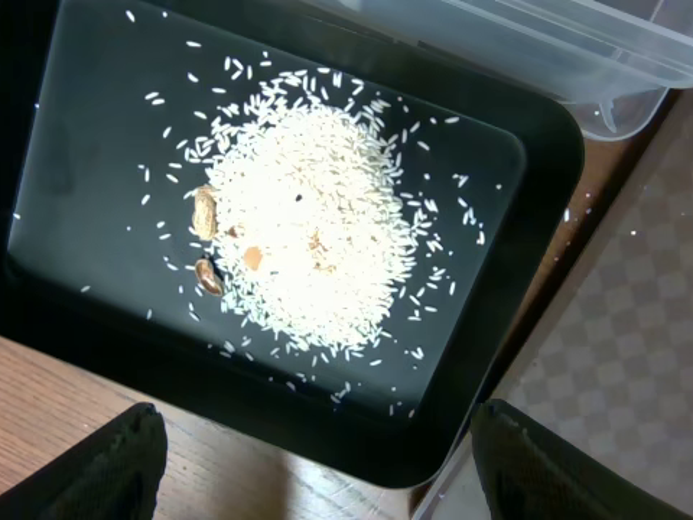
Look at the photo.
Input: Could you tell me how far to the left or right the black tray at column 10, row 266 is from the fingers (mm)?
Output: left by 174
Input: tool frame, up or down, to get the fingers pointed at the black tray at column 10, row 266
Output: down
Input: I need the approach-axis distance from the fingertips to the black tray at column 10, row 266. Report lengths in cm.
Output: 16.8
